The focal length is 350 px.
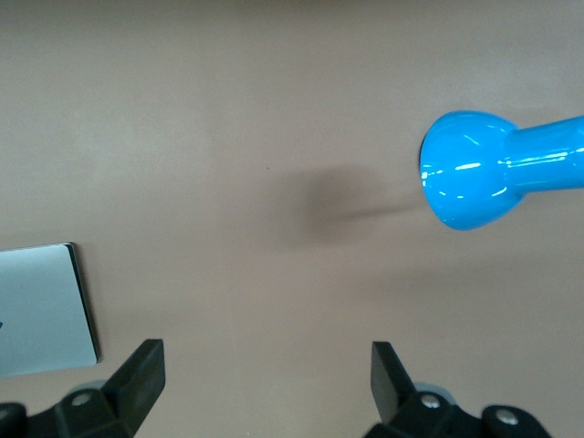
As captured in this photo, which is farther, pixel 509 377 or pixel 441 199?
pixel 509 377

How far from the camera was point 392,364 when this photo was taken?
0.414ft

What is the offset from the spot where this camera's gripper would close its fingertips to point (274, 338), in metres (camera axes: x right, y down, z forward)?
(-0.023, 0.141, 0.433)

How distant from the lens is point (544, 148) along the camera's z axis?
0.27m

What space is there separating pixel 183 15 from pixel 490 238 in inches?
23.38

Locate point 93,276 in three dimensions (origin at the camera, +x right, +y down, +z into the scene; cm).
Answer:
(-33.0, 9.3, 57.6)

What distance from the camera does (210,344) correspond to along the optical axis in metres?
0.60

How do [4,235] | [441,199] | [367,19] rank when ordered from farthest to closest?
[4,235] → [367,19] → [441,199]

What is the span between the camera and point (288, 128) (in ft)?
1.80

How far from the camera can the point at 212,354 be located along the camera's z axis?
1.965ft

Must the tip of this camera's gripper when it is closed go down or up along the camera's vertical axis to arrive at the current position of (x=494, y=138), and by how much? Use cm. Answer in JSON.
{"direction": "up", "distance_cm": 12.9}

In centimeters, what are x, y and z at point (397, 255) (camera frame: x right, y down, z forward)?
(16.9, 5.7, 57.9)

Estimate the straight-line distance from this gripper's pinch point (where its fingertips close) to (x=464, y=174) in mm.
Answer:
239

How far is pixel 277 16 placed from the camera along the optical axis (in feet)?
1.72

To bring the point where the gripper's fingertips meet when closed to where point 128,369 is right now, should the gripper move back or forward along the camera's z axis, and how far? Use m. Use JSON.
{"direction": "back", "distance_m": 0.040}

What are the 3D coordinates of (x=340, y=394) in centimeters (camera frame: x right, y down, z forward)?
(8.1, 30.4, 61.3)

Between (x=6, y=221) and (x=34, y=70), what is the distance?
9.45 inches

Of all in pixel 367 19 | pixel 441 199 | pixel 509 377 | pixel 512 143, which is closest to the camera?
pixel 512 143

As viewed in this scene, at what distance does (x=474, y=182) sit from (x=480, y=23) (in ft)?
1.21

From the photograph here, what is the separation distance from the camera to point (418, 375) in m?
0.61

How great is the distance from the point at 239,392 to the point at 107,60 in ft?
1.90

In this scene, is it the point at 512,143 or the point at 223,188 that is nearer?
the point at 512,143

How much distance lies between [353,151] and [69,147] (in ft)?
1.46

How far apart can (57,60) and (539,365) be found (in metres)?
0.93

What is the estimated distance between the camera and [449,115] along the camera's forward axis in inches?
13.17

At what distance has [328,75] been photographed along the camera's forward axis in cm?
53.7

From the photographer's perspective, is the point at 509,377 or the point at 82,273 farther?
the point at 509,377
